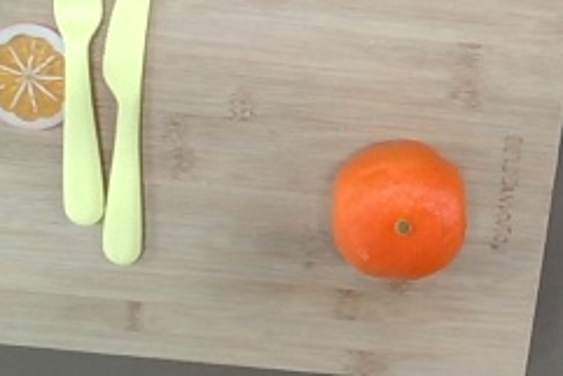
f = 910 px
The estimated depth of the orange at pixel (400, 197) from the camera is 457 mm.
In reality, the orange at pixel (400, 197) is 67 mm wide.
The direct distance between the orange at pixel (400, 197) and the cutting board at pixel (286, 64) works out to 103 mm.
